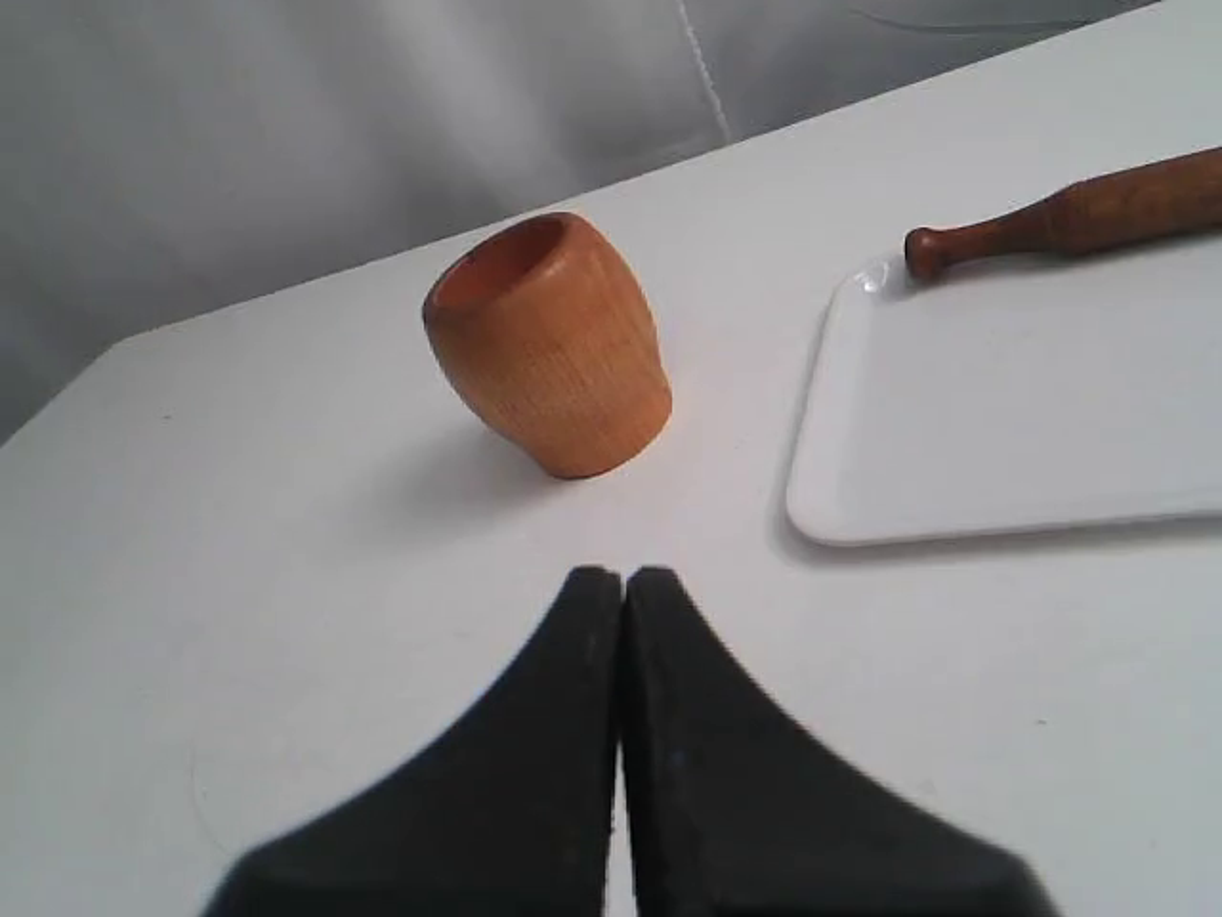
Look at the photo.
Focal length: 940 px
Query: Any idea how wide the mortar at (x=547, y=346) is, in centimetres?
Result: 9.8
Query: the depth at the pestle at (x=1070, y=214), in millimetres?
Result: 423
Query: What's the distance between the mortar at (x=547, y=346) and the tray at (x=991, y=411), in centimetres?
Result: 18.5
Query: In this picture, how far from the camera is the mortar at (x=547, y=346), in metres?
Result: 0.408
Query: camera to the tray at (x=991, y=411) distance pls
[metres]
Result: 0.381
